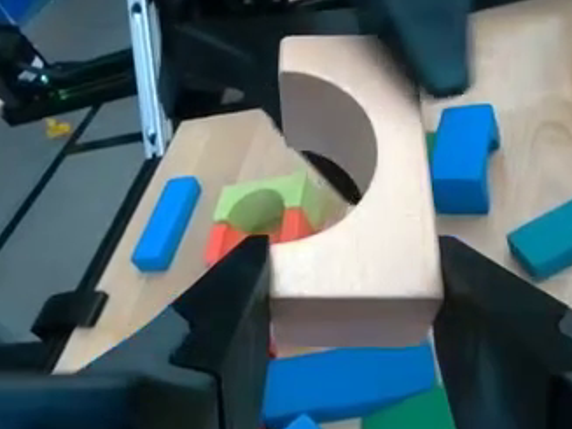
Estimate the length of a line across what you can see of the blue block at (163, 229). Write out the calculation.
Actual size ≈ 7.8 cm
Edges: (145, 272), (187, 177)
Size in the image = √((187 − 145)² + (272 − 177)²) = 104 px
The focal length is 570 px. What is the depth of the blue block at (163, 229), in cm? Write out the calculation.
Depth = focal length × actual size ÷ size in the image = 570 × 7.8 ÷ 104 = 42.8 cm
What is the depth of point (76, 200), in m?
2.222
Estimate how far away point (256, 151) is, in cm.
44.3
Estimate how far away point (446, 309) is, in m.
0.091
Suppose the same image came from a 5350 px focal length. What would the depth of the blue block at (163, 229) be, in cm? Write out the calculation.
Depth = focal length × actual size ÷ size in the image = 5350 × 7.8 ÷ 104 = 401.2 cm
